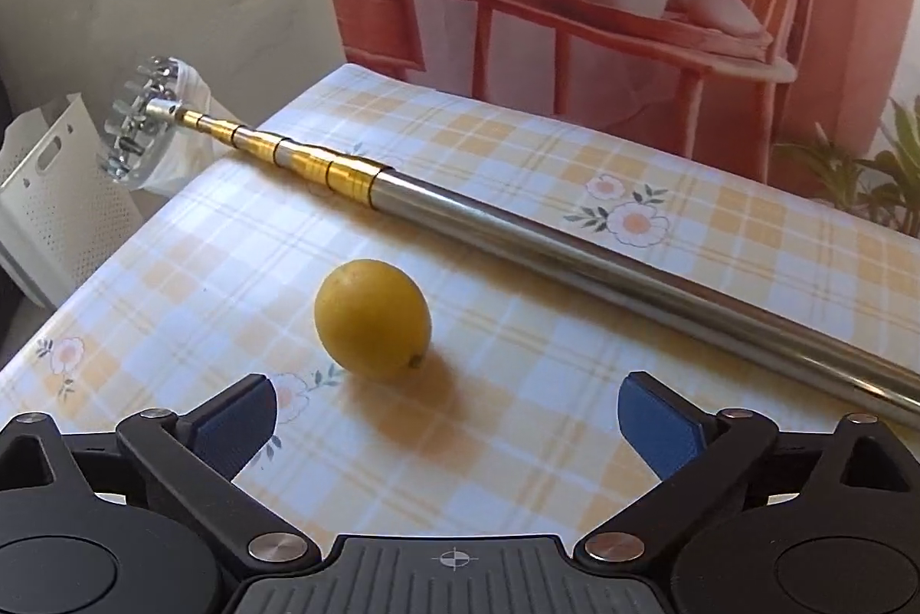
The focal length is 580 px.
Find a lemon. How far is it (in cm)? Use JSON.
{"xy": [374, 319], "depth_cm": 25.9}
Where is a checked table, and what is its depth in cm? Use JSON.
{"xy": [551, 398], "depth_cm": 26.9}
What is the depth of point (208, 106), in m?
0.56
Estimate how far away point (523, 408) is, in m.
0.27
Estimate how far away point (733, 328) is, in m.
0.26
